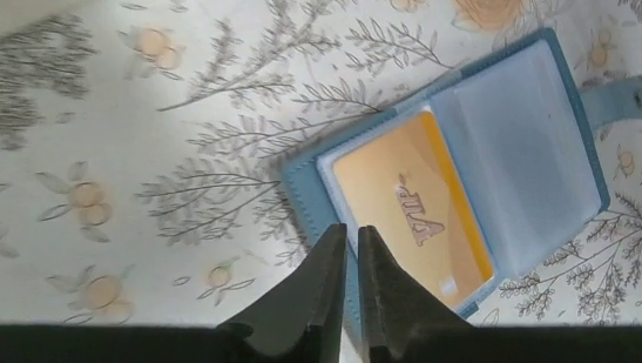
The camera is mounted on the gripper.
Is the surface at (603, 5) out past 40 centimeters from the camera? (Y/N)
N
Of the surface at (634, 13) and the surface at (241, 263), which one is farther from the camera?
The more distant is the surface at (634, 13).
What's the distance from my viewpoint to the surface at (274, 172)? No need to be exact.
Looks like 21 centimeters.
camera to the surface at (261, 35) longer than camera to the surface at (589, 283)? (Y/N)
N
